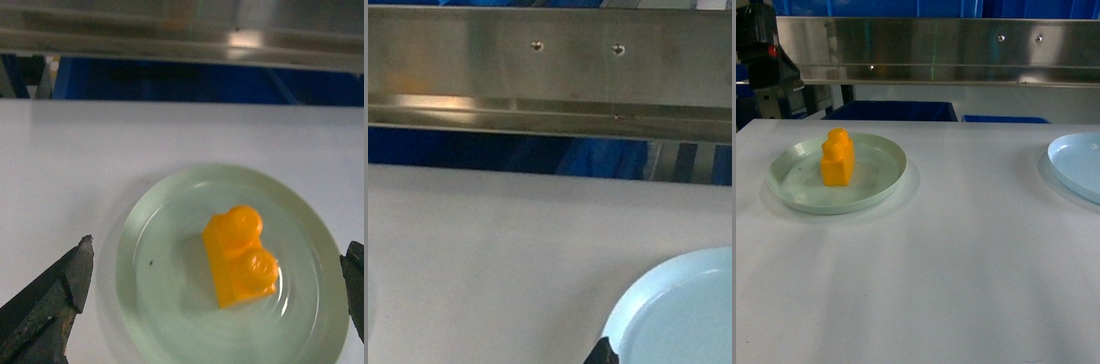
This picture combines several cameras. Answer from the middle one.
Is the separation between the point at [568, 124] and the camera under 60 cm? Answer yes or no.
Yes
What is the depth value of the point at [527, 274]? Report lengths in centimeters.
45.5 cm
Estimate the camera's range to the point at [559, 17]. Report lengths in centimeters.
38.6 cm
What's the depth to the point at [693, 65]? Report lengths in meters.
0.374 m
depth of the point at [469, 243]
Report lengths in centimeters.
49.2 cm
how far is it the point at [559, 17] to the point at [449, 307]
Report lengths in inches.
9.1 in
